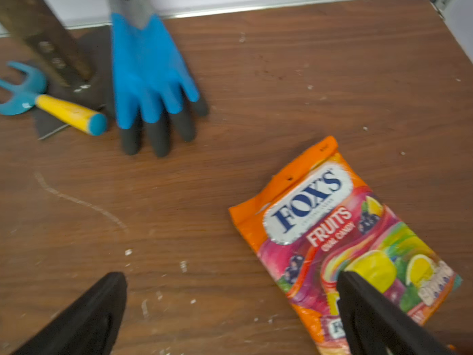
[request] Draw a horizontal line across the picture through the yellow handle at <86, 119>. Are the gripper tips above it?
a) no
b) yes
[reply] a
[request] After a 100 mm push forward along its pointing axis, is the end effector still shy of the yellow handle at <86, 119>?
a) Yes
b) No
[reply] a
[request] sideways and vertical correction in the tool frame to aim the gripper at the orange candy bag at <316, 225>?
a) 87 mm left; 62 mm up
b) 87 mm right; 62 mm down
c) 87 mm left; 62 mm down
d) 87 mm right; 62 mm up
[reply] b
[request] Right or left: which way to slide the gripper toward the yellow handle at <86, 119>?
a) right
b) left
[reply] b
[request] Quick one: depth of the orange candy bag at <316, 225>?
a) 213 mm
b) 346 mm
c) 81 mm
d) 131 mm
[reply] a
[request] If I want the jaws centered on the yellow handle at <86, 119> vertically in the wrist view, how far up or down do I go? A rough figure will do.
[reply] 5 mm up
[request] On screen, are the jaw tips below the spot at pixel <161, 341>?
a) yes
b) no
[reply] b
